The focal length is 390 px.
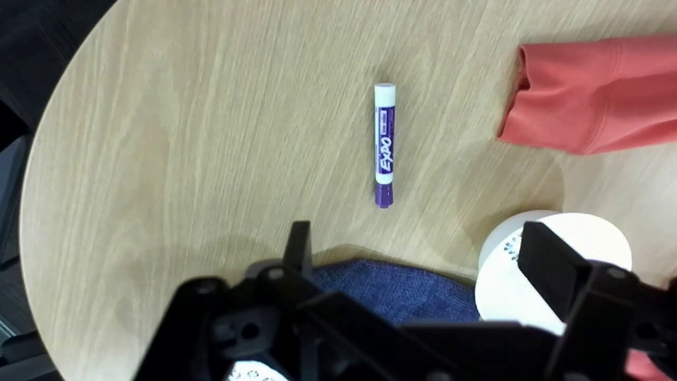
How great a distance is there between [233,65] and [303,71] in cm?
5.8

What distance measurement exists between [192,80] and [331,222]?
0.19 meters

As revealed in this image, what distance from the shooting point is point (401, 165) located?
1.250ft

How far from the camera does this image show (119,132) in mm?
339

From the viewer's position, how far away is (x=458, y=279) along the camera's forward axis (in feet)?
1.46

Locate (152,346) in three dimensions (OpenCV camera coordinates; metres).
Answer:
(-0.042, 0.034, 0.086)

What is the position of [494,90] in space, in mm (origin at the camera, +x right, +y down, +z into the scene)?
(138, -93, 353)

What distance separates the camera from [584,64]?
33.3 cm

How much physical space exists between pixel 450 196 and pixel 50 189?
38.1 centimetres

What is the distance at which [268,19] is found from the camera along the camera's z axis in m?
0.31

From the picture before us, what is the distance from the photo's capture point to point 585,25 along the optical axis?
33.4 centimetres

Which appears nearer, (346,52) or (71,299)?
(346,52)

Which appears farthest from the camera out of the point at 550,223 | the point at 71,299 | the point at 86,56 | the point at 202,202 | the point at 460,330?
the point at 71,299

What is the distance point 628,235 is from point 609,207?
0.05 metres

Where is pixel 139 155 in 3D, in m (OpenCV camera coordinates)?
(-0.183, -0.033, 0.351)

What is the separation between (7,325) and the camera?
1258 mm

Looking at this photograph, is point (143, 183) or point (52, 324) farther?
point (52, 324)

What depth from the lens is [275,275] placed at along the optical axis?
112 millimetres

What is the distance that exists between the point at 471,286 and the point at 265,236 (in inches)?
9.49

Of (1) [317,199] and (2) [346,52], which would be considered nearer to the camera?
(2) [346,52]

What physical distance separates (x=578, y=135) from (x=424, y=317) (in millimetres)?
251

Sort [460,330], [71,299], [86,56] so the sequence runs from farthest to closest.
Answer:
[71,299] > [86,56] > [460,330]

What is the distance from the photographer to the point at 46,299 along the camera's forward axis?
412mm
